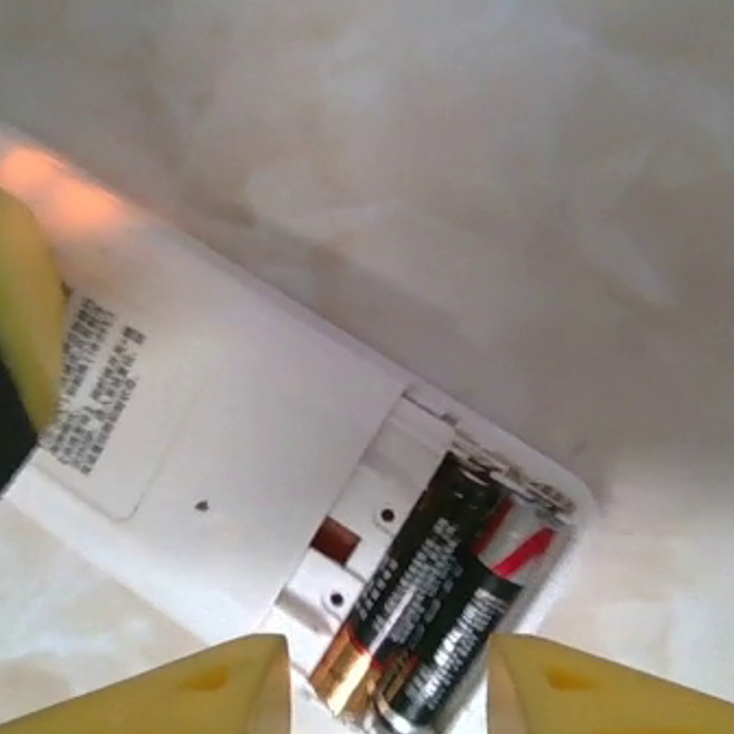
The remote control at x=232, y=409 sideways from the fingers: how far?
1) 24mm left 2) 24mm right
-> 1)
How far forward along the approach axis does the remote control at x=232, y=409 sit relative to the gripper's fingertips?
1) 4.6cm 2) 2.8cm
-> 1)
